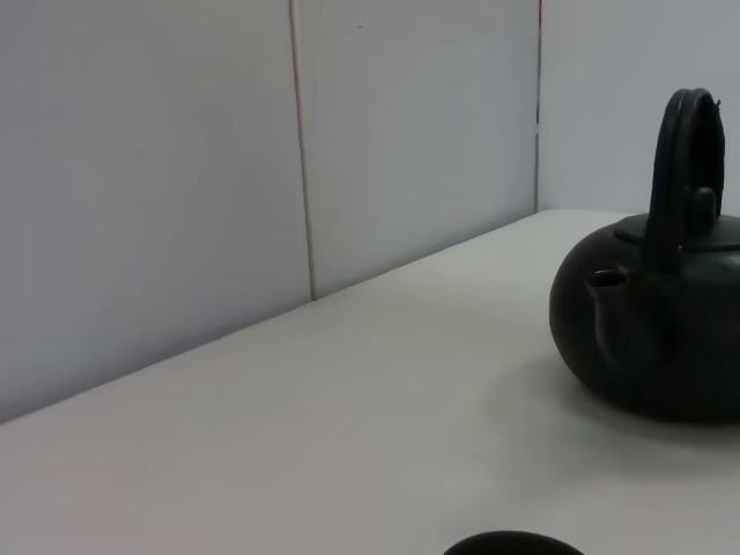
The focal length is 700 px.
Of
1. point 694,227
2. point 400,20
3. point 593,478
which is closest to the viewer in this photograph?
point 593,478

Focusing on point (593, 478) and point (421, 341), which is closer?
point (593, 478)

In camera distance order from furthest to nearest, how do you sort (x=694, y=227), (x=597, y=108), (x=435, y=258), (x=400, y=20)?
(x=597, y=108)
(x=435, y=258)
(x=400, y=20)
(x=694, y=227)

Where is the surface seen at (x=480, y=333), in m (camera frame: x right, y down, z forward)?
(0.080, 0.036, 0.477)

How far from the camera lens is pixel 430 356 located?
0.445 m

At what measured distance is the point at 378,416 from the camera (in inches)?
14.64

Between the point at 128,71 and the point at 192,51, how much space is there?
0.049 metres

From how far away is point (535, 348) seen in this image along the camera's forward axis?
0.446 m

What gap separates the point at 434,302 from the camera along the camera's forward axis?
0.551 meters

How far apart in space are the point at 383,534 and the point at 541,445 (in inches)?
3.83

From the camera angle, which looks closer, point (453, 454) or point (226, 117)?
point (453, 454)

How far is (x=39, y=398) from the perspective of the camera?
41.8 cm

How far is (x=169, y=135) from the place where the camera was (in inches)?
17.83

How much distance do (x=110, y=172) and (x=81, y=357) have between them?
0.374ft

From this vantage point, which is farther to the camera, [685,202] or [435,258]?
[435,258]

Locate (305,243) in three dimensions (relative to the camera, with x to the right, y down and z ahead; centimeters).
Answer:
(-4.5, -3.0, 56.2)

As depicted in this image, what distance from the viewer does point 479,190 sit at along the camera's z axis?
75.4cm

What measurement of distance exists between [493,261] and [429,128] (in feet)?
0.459

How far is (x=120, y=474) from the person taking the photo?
33.5cm

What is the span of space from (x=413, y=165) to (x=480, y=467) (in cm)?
38.9

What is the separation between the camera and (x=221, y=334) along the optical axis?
1.678 ft

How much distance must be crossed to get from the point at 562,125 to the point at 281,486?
0.631 m

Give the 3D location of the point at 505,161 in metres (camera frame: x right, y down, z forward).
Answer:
(0.160, -0.133, 0.789)
